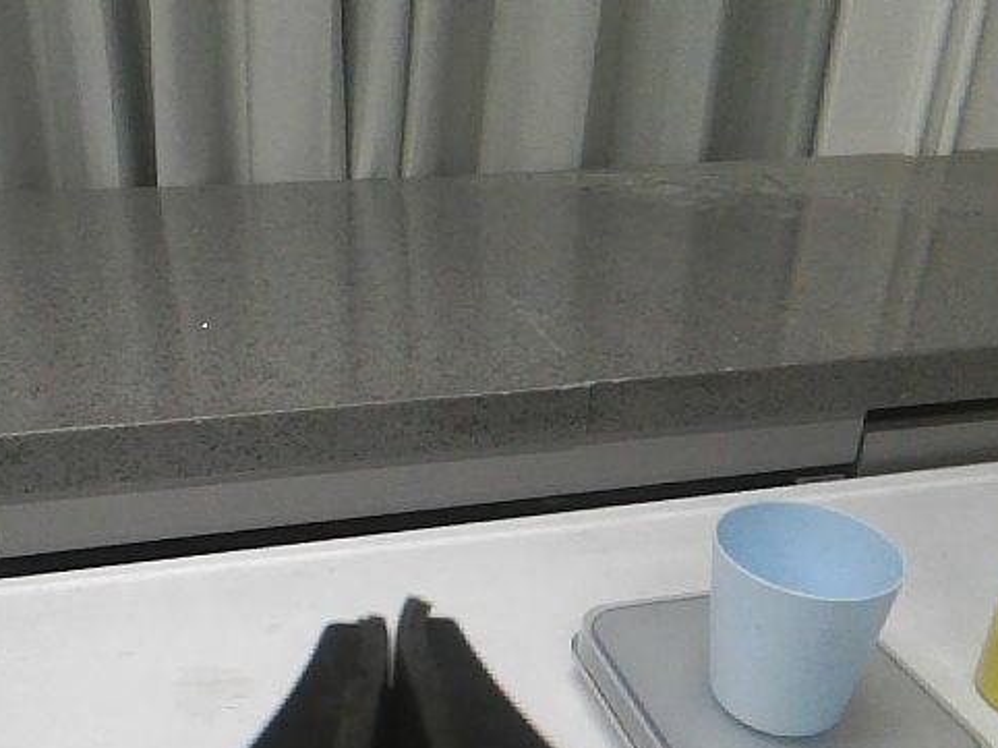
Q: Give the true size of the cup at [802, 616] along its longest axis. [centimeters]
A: 10.1 centimetres.
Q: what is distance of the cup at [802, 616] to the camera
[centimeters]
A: 40.5 centimetres.
